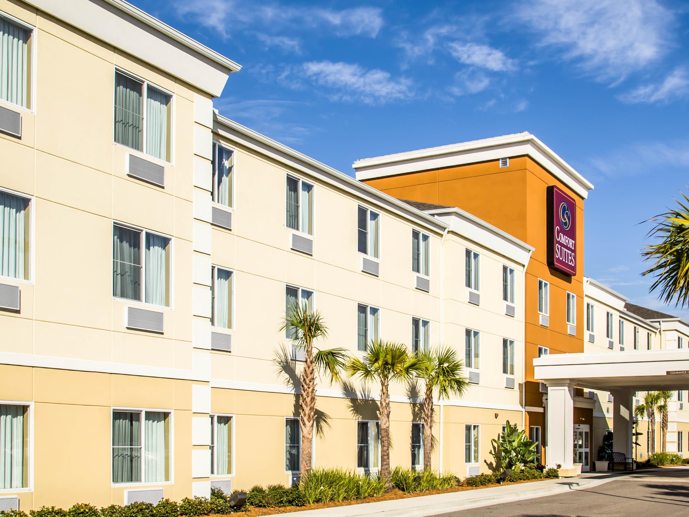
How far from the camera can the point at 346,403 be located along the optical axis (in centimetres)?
2657

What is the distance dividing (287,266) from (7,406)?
10.4 meters

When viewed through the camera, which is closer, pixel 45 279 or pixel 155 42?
pixel 45 279

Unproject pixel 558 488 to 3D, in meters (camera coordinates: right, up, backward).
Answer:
(7.81, -8.39, -31.44)

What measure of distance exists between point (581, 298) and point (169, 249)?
33319 mm

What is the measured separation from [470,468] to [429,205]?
425 inches

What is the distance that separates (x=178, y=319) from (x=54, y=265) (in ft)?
11.8

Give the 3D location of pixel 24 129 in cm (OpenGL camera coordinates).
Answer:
(-595, 240, -1615)

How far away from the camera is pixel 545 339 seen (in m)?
42.4

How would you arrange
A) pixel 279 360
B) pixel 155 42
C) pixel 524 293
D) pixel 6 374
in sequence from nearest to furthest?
pixel 6 374
pixel 155 42
pixel 279 360
pixel 524 293

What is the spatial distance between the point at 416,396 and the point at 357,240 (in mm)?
6356

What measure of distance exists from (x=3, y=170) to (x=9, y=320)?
2.69m

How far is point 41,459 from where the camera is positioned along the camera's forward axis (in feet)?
51.7

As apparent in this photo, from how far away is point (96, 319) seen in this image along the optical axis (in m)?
17.3

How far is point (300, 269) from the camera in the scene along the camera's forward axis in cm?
2507

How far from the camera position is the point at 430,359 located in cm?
2927

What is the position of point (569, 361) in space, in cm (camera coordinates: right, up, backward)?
(1004, -461, -3829)

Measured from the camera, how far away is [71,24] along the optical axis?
56.6 ft

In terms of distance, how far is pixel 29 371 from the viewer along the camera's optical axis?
1576 cm

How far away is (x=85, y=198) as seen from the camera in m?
17.3

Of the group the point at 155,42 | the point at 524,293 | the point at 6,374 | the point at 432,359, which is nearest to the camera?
the point at 6,374

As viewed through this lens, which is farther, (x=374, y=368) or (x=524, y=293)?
(x=524, y=293)

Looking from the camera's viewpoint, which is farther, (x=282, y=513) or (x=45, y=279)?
(x=282, y=513)
